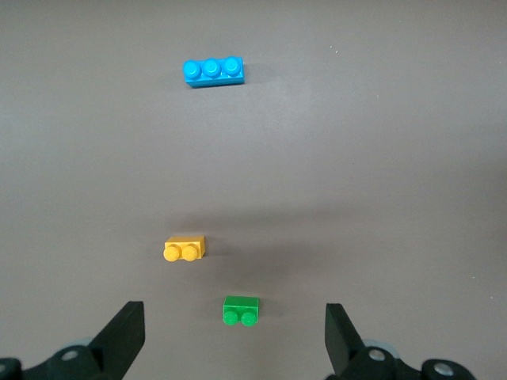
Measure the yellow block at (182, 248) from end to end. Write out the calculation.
Physical span ≈ 6.6 cm
Opposite edges: (165, 248), (204, 248)
Span in pixels = 204 − 165 = 39 px
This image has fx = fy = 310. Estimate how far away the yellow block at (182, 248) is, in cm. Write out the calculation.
Distance from the camera = focal length × physical span / span in pixels = 310 × 6.6 / 39 = 52.5 cm
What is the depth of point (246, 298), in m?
0.576
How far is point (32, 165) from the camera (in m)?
0.555
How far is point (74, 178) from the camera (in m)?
0.557
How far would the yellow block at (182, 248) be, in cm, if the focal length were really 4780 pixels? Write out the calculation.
Distance from the camera = focal length × physical span / span in pixels = 4780 × 6.6 / 39 = 808.9 cm
